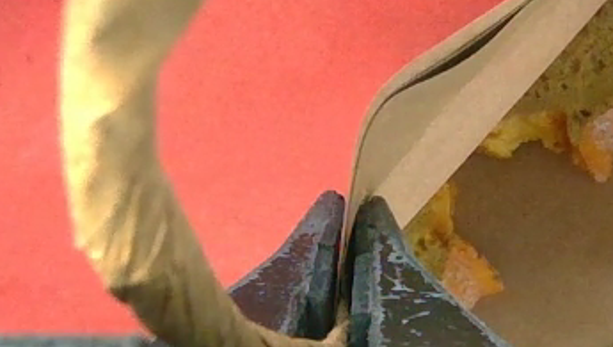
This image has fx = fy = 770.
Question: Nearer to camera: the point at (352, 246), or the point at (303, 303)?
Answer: The point at (303, 303)

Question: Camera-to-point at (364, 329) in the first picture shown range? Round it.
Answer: 9 cm

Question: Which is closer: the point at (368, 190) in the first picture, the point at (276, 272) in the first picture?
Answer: The point at (276, 272) in the first picture

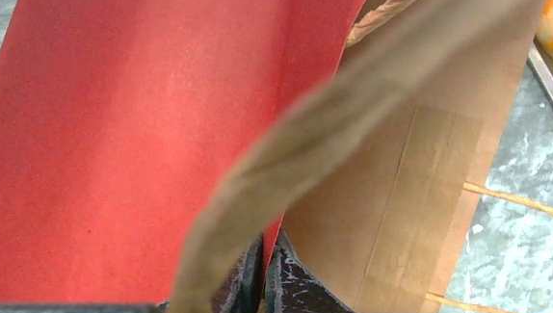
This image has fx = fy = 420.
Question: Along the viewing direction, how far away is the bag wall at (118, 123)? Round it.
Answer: 28 cm

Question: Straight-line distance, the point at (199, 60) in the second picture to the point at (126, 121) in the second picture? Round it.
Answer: 6 cm

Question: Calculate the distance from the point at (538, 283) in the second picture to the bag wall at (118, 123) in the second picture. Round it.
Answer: 36 cm

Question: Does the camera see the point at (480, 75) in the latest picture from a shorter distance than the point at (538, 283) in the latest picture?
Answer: Yes

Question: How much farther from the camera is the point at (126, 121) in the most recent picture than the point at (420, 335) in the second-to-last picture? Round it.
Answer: 19 cm

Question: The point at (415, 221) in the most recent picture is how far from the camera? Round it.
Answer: 25 cm

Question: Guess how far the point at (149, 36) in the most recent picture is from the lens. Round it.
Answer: 28 cm

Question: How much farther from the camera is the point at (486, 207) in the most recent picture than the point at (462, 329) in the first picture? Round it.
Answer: 26 cm

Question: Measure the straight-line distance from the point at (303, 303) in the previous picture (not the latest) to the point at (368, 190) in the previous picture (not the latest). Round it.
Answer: 5 cm

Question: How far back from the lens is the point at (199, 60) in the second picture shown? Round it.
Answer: 28 cm

